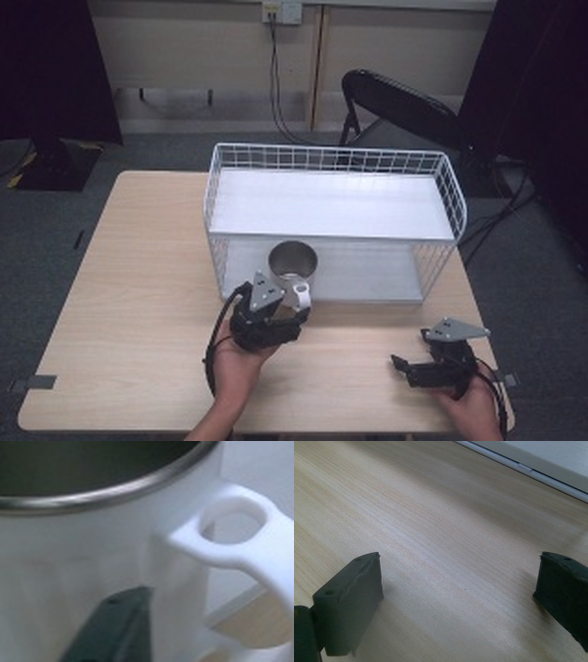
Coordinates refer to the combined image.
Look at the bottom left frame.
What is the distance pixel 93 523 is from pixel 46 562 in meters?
0.016

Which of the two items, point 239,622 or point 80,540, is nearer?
point 80,540

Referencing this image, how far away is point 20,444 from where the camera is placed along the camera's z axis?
16.3 cm

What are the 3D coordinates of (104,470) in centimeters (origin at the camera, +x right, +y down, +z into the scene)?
(-1.4, -2.8, 17.1)

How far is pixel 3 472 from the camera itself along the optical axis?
0.161 meters

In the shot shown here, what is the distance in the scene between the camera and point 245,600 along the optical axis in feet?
0.719

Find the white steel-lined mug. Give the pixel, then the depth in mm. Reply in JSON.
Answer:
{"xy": [50, 519], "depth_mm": 105}

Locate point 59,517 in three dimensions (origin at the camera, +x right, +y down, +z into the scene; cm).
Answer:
(-1.8, -0.7, 10.5)

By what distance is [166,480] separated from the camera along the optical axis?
11.0 cm

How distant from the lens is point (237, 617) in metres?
0.218

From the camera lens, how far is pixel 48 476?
16.9 cm

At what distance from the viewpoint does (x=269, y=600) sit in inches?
8.85

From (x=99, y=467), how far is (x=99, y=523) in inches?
2.63

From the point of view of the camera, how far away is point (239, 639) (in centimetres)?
21.0

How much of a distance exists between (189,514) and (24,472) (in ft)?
0.265

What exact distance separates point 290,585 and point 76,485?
0.325 feet
